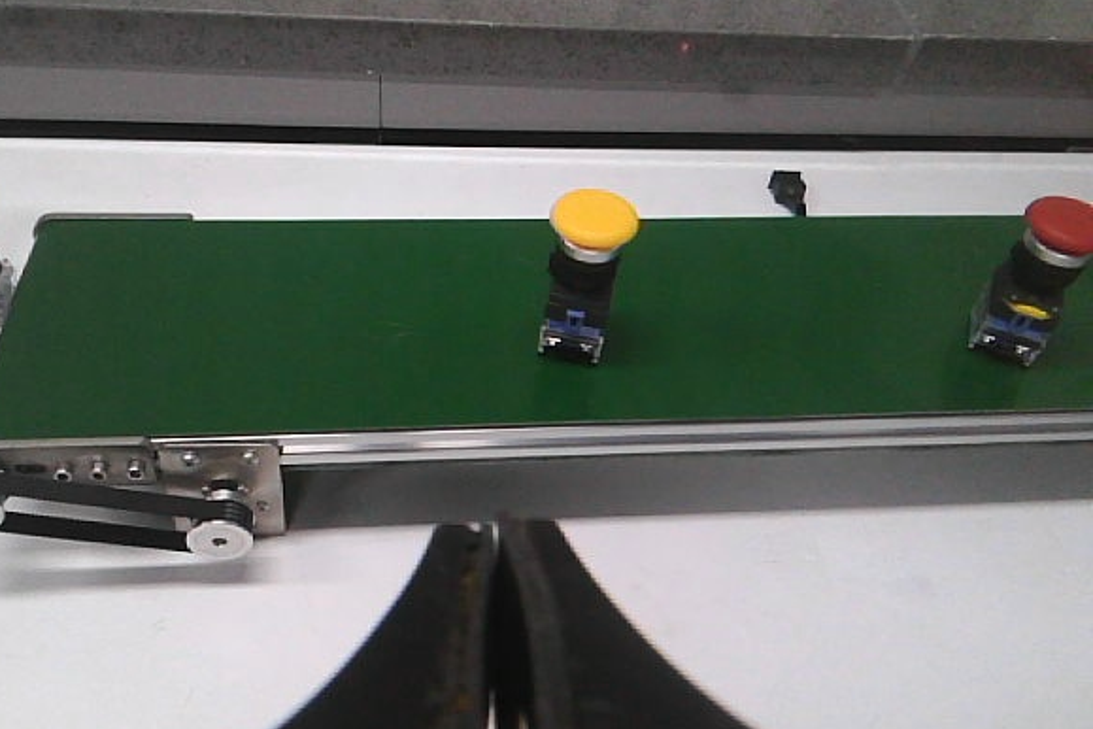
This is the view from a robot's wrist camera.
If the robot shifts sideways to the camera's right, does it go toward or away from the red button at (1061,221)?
Toward
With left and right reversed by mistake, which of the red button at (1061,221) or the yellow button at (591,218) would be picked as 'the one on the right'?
The yellow button
